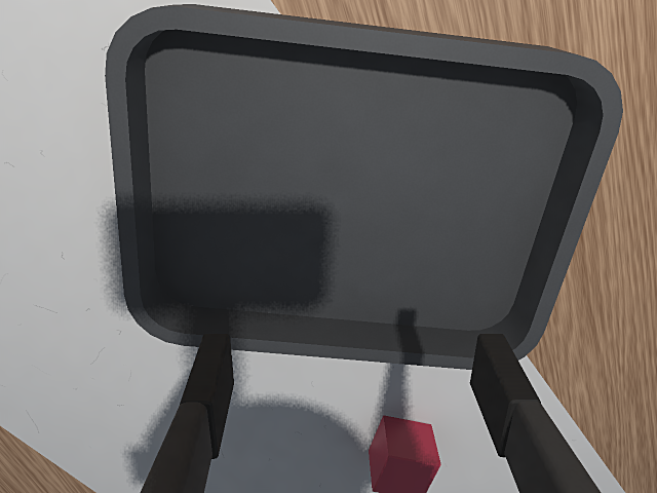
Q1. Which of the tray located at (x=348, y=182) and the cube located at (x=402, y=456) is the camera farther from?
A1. That's the cube.

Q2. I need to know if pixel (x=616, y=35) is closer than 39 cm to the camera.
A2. yep

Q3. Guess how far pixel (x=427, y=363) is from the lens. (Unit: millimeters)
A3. Maybe 226 mm.

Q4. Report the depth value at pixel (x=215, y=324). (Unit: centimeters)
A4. Somewhere near 22.6 cm.

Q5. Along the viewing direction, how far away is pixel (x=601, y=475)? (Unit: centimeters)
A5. Estimated at 29.4 cm.

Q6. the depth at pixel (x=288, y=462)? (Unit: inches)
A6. Depth: 11.3 in.

